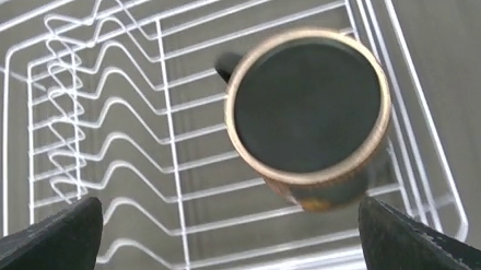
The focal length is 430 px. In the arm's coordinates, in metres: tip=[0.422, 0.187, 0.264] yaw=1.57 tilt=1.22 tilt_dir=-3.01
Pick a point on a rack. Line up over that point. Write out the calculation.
Rack: pixel (98, 89)
Spot straight below the gripper: (322, 256)
Offset right in the picture ≈ -0.234 m
Offset up in the picture ≈ 0.184 m
Picture right, in the arm's axes = (cos(yaw), sin(yaw)) = (cos(1.57), sin(1.57)) = (0.001, 1.000)
Picture up, in the arm's axes = (-sin(yaw), cos(yaw)) = (-1.000, 0.001)
Move = offset right × picture right + offset up × picture up = -0.234 × (0.001, 1.000) + 0.184 × (-1.000, 0.001) = (-0.184, -0.234) m
New position = tip + move = (0.422, 0.187) + (-0.184, -0.234) = (0.238, -0.047) m
Length of the move = √((-0.184)² + (-0.234)²) = 0.298 m
Lined up to begin with (within 0.02 m)? 0.298 ≥ 0.02, so no
